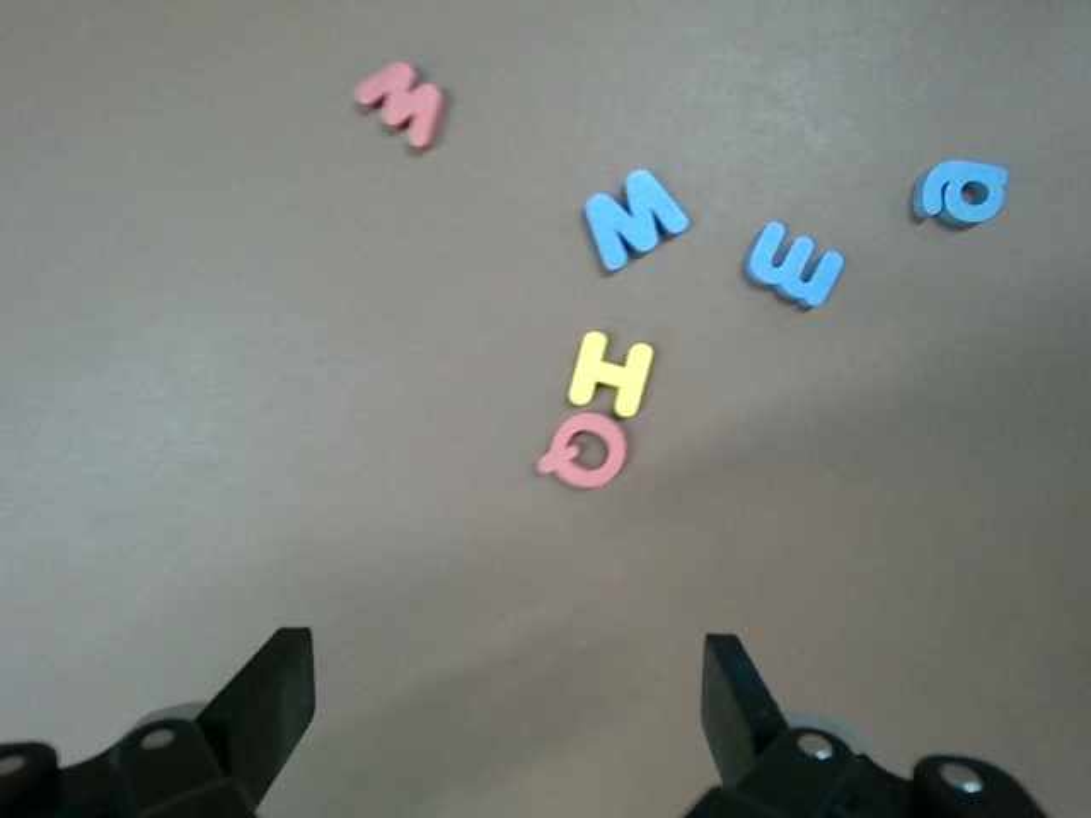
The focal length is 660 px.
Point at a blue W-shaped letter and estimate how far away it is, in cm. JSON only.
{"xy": [616, 225], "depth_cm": 27.5}
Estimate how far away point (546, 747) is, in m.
0.308
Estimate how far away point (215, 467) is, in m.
0.297
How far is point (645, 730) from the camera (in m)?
0.307
